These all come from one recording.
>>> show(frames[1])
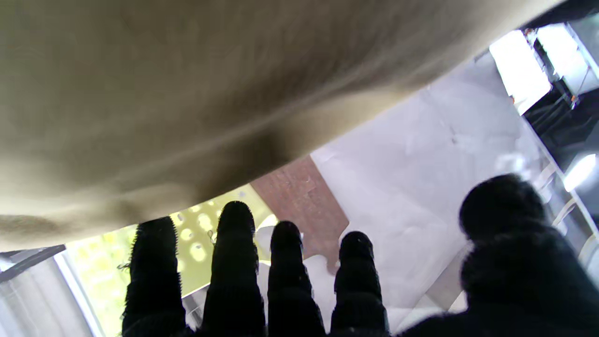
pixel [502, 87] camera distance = 1012 millimeters.
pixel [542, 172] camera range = 976 millimeters.
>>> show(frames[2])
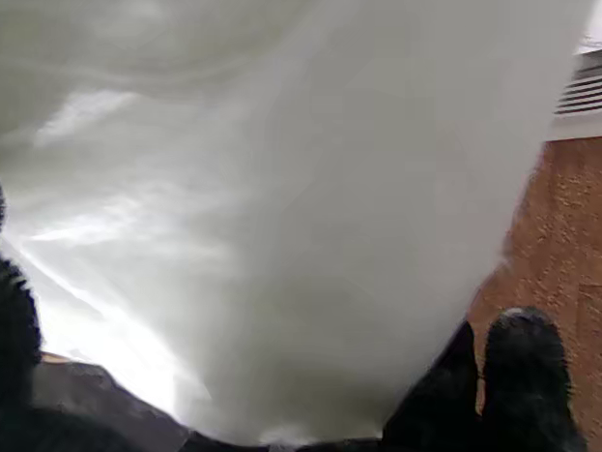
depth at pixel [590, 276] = 397 millimeters.
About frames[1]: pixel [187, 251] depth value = 214 millimeters.
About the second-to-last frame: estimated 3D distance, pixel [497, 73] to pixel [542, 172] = 428 millimeters.
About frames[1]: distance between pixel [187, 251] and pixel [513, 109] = 1282 millimeters.
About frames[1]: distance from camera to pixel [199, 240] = 220 millimeters.
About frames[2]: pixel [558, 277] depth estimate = 410 millimeters.
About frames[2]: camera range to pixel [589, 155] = 428 millimeters.
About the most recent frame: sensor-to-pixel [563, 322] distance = 399 millimeters.
